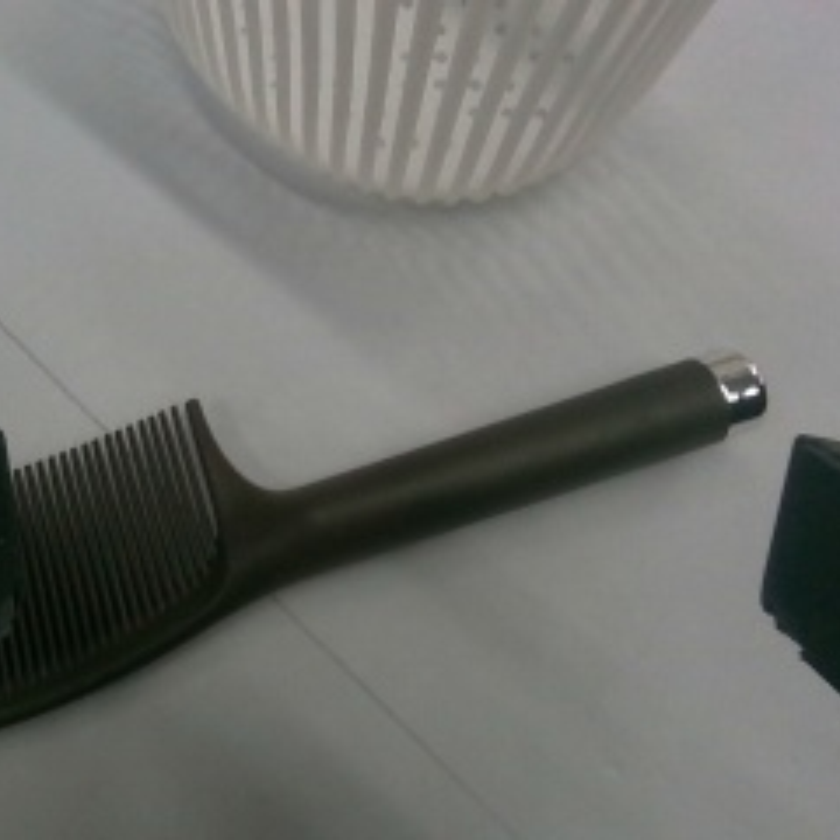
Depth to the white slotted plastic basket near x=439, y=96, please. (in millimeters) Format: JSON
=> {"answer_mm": 138}
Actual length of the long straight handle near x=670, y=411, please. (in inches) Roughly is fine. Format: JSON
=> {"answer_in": 4}
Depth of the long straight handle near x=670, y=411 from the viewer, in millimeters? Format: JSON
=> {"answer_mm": 155}
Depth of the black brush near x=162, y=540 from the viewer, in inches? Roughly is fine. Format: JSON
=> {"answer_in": 6}
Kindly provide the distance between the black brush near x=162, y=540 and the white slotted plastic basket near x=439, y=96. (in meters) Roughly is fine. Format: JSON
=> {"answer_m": 0.10}
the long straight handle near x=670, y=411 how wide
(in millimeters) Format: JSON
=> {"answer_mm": 17}
